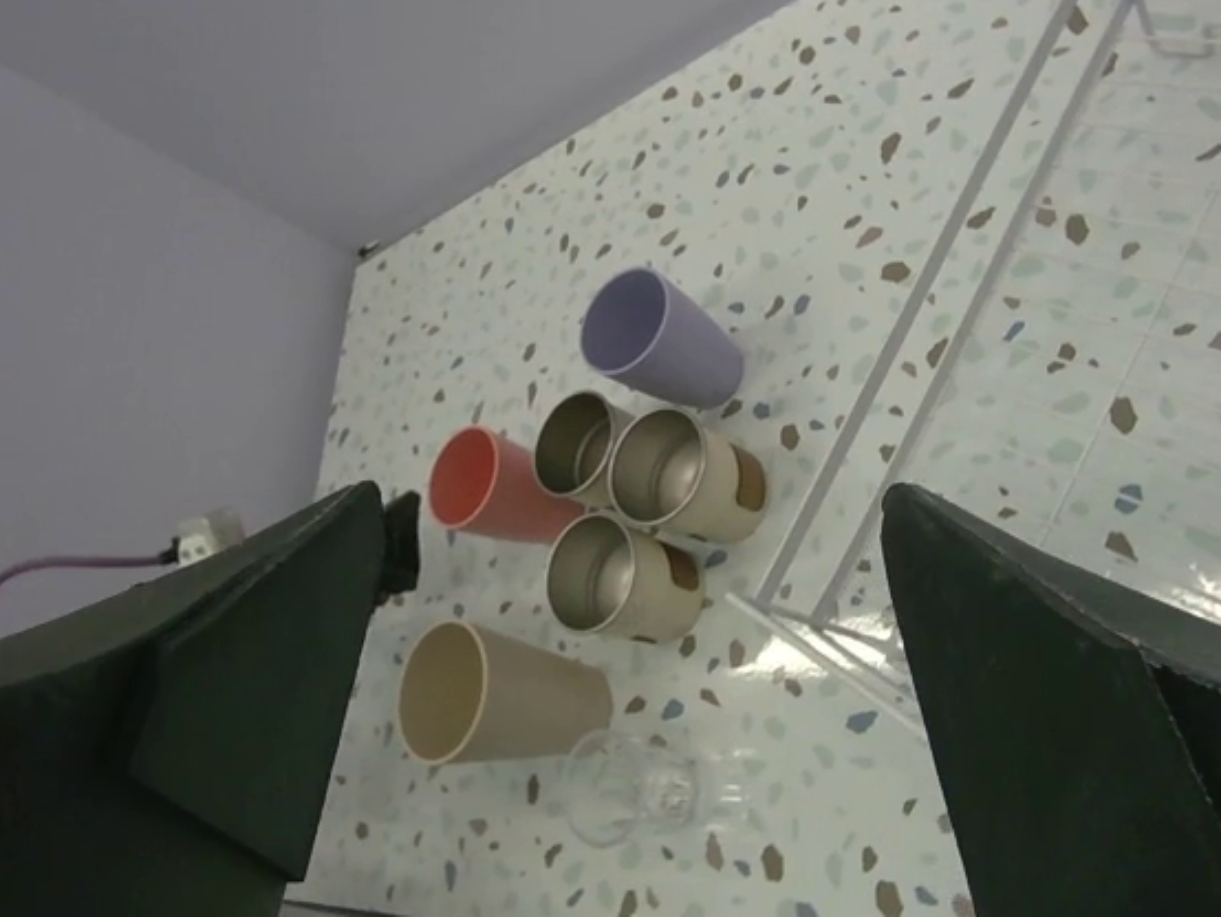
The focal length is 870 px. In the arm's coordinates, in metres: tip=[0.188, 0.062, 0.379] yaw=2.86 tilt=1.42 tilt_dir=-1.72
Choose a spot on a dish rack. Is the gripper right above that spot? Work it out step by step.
Dish rack: at (1122, 408)
Spot straight below the gripper: (1159, 728)
Error right in the image ≈ 0.022 m (measured in the arm's xy plane; from this camera angle, the point appears left of the landing spot)
Error up in the image ≈ 0.156 m
Image right, in the arm's axes = (cos(yaw), sin(yaw)) = (cos(2.86), sin(2.86)) = (-0.961, 0.278)
Image up, in the arm's axes = (-sin(yaw), cos(yaw)) = (-0.278, -0.961)
Move = error right × image right + error up × image up = 0.022 × (-0.961, 0.278) + 0.156 × (-0.278, -0.961) = (-0.065, -0.144) m
New position = tip + move = (0.188, 0.062) + (-0.065, -0.144) = (0.123, -0.082) m
Distance to move = √((-0.065)² + (-0.144)²) = 0.158 m
Lined up (within 0.02 m)? 0.158 ≥ 0.02, so no
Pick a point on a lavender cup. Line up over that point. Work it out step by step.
Lavender cup: at (657, 342)
Spot straight below the gripper: (1159, 728)
Error right in the image ≈ -0.203 m
Error up in the image ≈ 0.237 m
Image right, in the arm's axes = (cos(yaw), sin(yaw)) = (cos(2.86), sin(2.86)) = (-0.961, 0.278)
Image up, in the arm's axes = (-sin(yaw), cos(yaw)) = (-0.278, -0.961)
Move = error right × image right + error up × image up = -0.203 × (-0.961, 0.278) + 0.237 × (-0.278, -0.961) = (0.129, -0.284) m
New position = tip + move = (0.188, 0.062) + (0.129, -0.284) = (0.317, -0.222) m
Distance to move = √(0.129² + (-0.284)²) = 0.312 m
Lined up before the move (within 0.02 m)? 0.312 ≥ 0.02, so no
